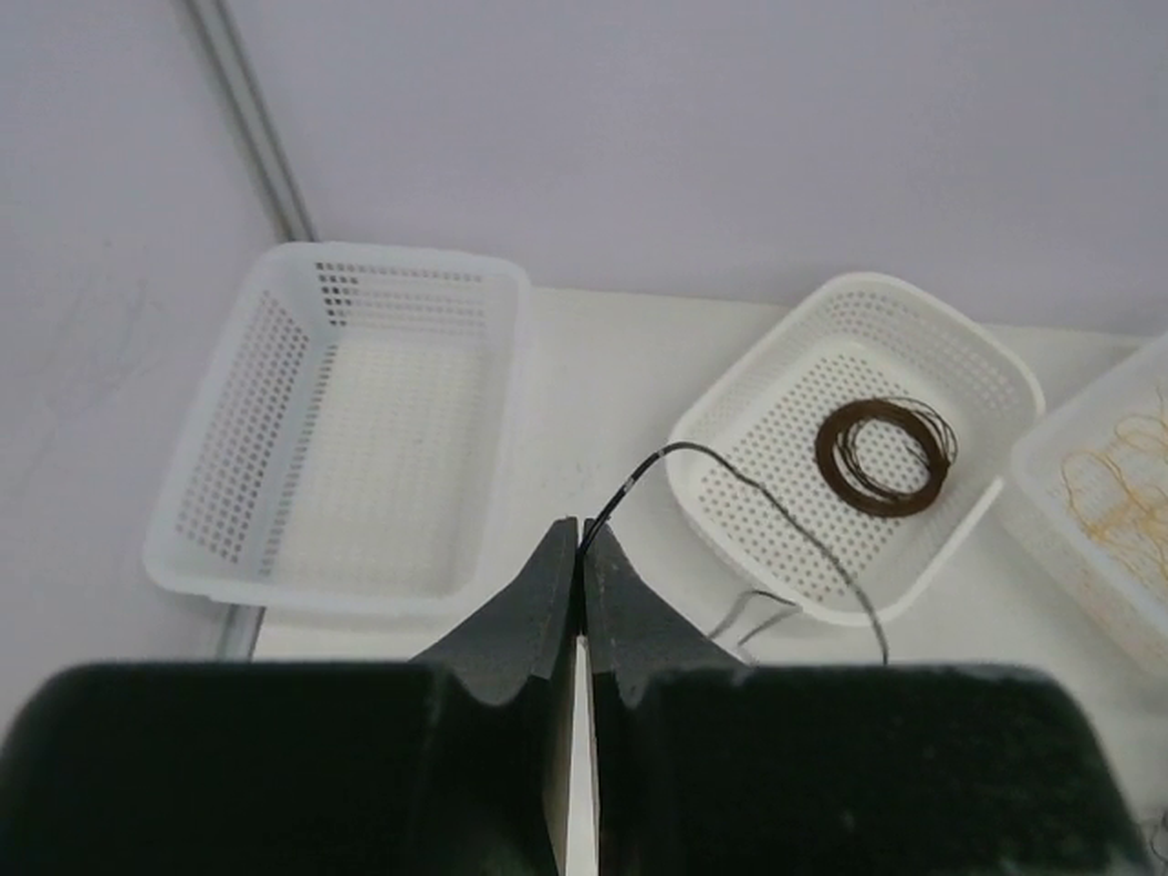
[request] Looking at the brown coil at 836,460, how wide is it? I need it in m. No need to be exact. Reply in plain English.
[reply] My estimate is 0.14 metres.
[request] Looking at this photo, what's the depth of the brown coil at 836,460? I need it in m. No need to be exact. Reply in plain English.
[reply] It's about 0.71 metres away.
[request] depth from camera for the basket at 331,484
I need it in m. No need to be exact. Reply in plain English.
[reply] 0.68 metres from the camera.
[request] Taking depth into account, what's the distance between the basket at 331,484 and the brown coil at 836,460? I need it in m. No need to be exact. Reply in plain English.
[reply] It's about 0.49 metres.
